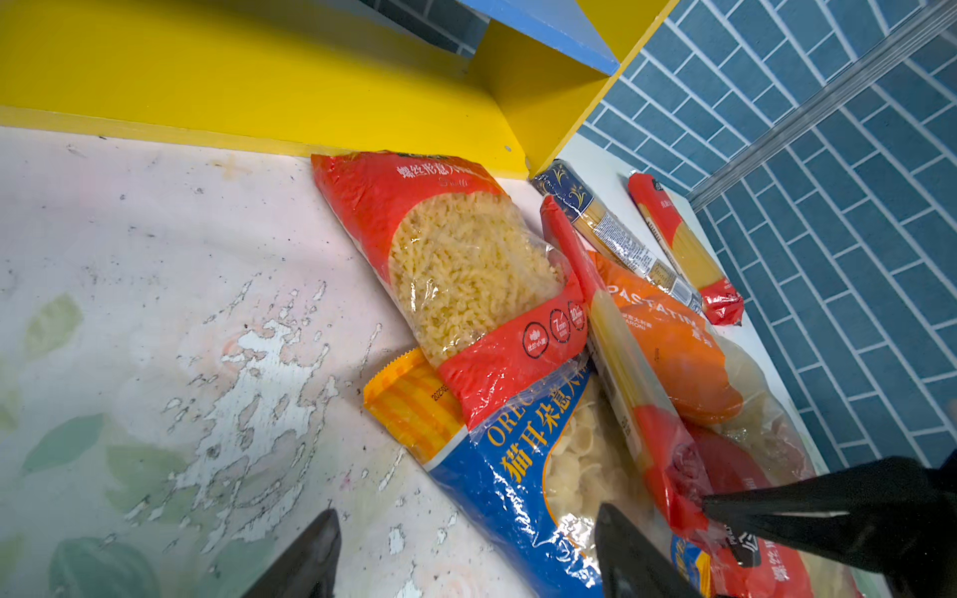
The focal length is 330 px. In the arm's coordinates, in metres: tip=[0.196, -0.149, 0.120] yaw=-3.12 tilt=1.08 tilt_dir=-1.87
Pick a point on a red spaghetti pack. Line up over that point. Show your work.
Red spaghetti pack: pixel (621, 373)
Where the gripper would land: (351, 530)
Error right in the picture ≈ 0.138 m
Error up in the picture ≈ 0.080 m
Picture right, in the arm's axes = (cos(yaw), sin(yaw)) = (cos(-3.12), sin(-3.12)) = (-1.000, -0.022)
Picture up, in the arm's axes = (-sin(yaw), cos(yaw)) = (0.022, -1.000)
Move = error right * picture right + error up * picture up = 0.138 * (-1.000, -0.022) + 0.080 * (0.022, -1.000) = (-0.136, -0.083) m
Goal = tip + move = (0.196, -0.149) + (-0.136, -0.083) = (0.060, -0.232) m
Length of the move = sqrt((-0.136)^2 + (-0.083)^2) = 0.159 m
Lined up already (within 0.02 m)? 0.159 >= 0.02, so no
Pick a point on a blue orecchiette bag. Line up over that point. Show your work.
Blue orecchiette bag: pixel (522, 497)
Where the gripper would land: (351, 530)
Error right in the picture ≈ 0.079 m
Error up in the picture ≈ 0.013 m
Picture right, in the arm's axes = (cos(yaw), sin(yaw)) = (cos(-3.12), sin(-3.12)) = (-1.000, -0.022)
Picture up, in the arm's axes = (-sin(yaw), cos(yaw)) = (0.022, -1.000)
Move = error right * picture right + error up * picture up = 0.079 * (-1.000, -0.022) + 0.013 * (0.022, -1.000) = (-0.079, -0.015) m
Goal = tip + move = (0.196, -0.149) + (-0.079, -0.015) = (0.117, -0.164) m
Length of the move = sqrt((-0.079)^2 + (-0.015)^2) = 0.080 m
Lined up already (within 0.02 m)? 0.080 >= 0.02, so no
